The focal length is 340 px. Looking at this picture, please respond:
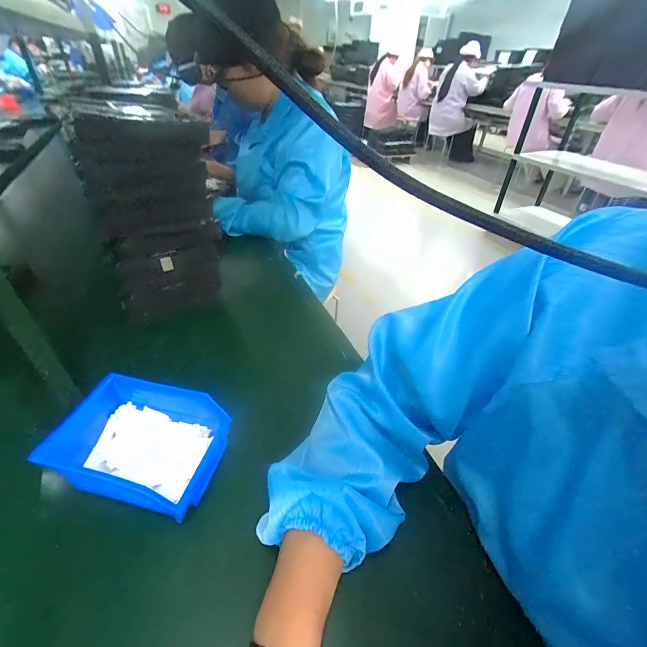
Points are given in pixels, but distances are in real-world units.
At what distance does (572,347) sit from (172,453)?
376 mm

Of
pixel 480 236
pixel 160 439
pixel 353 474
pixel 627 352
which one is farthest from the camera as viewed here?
pixel 480 236

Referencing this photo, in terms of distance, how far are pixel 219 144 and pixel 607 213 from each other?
155.3cm

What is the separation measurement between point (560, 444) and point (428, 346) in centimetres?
11.1

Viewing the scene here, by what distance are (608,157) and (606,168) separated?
0.213 meters

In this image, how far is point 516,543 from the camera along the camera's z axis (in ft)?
0.861

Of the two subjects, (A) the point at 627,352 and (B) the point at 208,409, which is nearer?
(A) the point at 627,352

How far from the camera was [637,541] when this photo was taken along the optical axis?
187 mm

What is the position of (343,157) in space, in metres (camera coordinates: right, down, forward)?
(0.050, -0.412, 0.843)

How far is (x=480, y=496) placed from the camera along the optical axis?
0.298 metres

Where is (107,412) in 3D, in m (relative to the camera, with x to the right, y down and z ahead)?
(-0.239, 0.098, 0.377)

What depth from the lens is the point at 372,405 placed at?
13.15 inches

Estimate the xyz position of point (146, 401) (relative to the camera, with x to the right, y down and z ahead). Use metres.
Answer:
(-0.201, 0.088, 0.388)

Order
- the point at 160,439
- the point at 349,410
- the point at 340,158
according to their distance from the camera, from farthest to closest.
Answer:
the point at 340,158 → the point at 160,439 → the point at 349,410

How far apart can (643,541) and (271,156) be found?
86.2 cm

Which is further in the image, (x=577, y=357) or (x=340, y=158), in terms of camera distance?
(x=340, y=158)

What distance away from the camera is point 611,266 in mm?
129

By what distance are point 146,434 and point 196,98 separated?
92.07 inches

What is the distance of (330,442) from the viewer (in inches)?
12.85

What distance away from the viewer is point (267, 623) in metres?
0.249

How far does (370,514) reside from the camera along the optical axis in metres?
0.287

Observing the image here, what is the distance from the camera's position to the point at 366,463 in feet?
1.003

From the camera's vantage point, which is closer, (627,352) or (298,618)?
(627,352)
